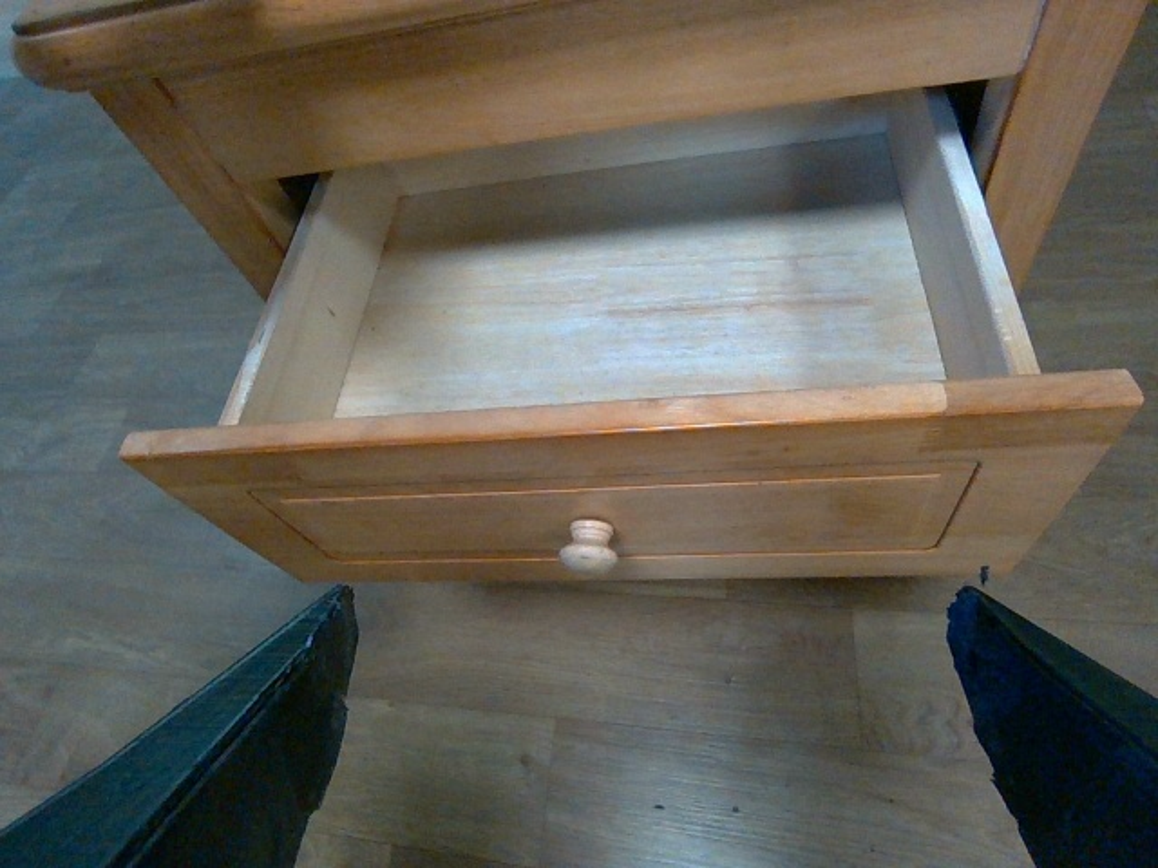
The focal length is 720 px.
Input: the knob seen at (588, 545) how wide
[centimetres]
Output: 2.0
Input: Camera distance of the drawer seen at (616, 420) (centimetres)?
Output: 24.5
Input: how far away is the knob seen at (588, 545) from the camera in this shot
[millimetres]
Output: 301
